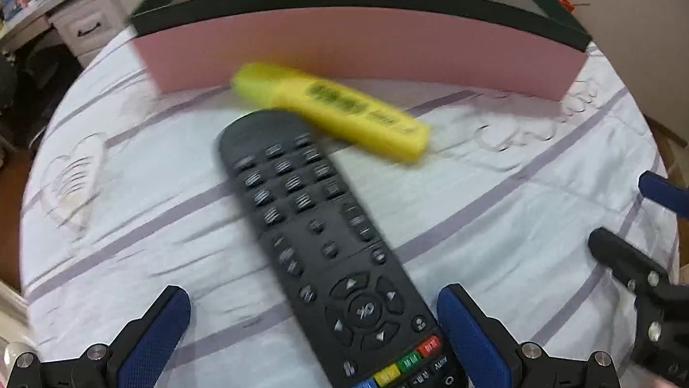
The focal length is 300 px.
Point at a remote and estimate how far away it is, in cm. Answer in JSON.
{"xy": [333, 266], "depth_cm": 10.2}
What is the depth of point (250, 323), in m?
0.10
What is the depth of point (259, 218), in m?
0.11
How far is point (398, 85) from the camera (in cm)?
15.4
